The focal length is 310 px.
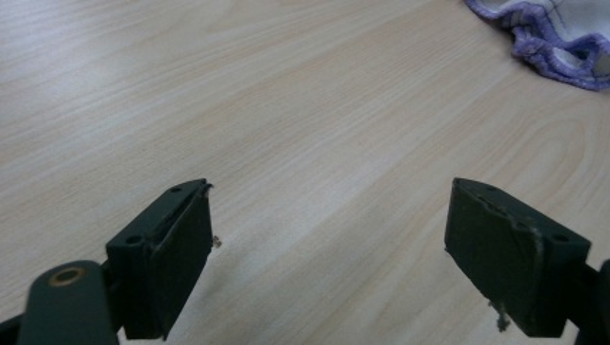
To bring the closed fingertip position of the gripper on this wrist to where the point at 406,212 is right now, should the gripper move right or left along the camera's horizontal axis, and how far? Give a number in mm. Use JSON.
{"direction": "right", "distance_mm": 35}

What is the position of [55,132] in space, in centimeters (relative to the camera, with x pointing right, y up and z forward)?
(-10.9, 1.7, 13.5)

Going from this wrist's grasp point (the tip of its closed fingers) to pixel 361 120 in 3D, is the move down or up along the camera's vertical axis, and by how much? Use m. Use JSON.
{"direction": "up", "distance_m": 0.035}

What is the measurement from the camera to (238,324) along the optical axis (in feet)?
0.34

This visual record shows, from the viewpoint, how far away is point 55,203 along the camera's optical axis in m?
0.12

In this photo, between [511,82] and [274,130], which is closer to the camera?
[274,130]

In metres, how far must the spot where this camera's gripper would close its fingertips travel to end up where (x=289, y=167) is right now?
0.03

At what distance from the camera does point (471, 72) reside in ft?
0.64

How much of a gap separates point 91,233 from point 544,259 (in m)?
0.14

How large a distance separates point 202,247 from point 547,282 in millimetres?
80

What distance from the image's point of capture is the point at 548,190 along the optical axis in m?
0.15

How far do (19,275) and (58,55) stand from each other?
0.12 m

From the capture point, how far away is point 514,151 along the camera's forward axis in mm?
163

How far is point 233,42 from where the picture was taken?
0.18 metres

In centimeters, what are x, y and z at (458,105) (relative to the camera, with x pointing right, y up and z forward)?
(8.7, 3.8, 17.7)

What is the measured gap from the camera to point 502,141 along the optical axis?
0.17m

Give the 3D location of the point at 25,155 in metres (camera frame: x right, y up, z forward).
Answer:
(-0.115, 0.007, 0.127)

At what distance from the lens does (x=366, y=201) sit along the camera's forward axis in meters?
0.14

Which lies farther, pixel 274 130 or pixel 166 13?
pixel 166 13

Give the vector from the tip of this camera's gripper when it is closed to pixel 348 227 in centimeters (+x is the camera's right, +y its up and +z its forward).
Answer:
(0.8, -1.5, 1.5)

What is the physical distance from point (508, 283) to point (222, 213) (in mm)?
97

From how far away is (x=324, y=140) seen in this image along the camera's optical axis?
5.97 inches

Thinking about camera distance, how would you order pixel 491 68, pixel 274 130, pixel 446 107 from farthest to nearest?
pixel 491 68 > pixel 446 107 > pixel 274 130

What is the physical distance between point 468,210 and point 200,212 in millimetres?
72

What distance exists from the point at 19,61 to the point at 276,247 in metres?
0.16

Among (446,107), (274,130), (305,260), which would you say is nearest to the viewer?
(305,260)

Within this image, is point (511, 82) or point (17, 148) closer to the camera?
point (17, 148)
